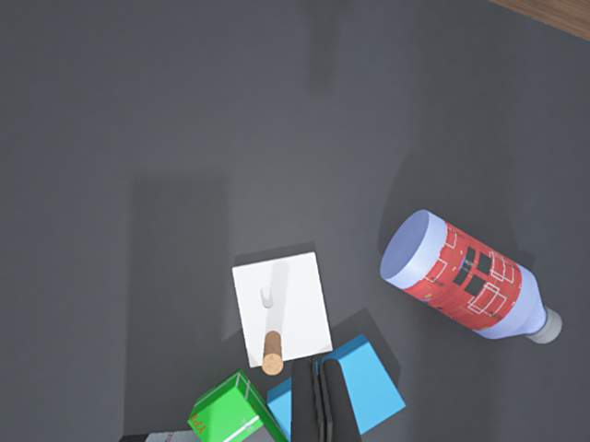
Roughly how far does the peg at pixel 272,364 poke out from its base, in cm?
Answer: 5.6cm
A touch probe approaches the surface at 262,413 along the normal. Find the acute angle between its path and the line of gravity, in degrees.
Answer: 89°
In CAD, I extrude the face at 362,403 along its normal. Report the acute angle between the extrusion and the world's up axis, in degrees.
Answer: 0°
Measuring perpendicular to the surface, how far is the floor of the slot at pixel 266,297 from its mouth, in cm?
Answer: 0.6cm
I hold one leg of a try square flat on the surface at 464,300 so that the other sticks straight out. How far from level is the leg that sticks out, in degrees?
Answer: 57°
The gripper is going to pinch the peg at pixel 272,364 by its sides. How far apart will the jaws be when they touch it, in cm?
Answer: 1.5cm
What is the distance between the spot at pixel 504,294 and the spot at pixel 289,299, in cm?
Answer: 16.6cm
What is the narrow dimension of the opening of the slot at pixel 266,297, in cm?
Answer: 1.0cm
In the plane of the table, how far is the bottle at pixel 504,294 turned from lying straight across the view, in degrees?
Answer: 30°
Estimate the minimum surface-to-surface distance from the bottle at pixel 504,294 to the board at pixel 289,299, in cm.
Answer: 5.3cm
